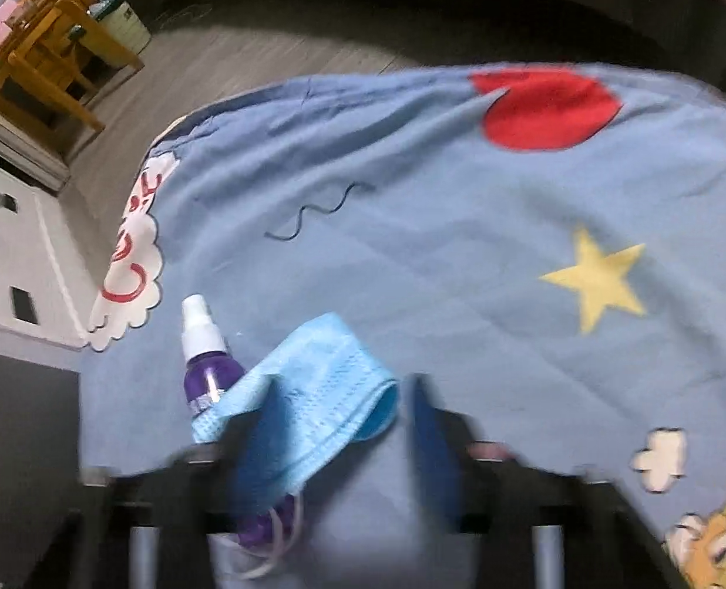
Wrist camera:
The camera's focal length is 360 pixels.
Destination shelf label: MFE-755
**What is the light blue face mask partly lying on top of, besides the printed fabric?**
A purple bottle with a white top

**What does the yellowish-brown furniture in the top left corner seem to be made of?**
Wood

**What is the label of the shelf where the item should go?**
The destination shelf label is MFE-755.

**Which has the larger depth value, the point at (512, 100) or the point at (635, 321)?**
the point at (512, 100)

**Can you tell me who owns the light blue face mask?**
No, I can't tell who owns the mask from the photo.

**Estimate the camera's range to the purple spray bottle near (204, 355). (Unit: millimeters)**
155 mm

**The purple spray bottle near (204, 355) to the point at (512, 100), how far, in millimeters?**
204 mm

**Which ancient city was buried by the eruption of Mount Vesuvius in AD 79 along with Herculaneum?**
Pompeii was buried by that eruption along with Herculaneum.

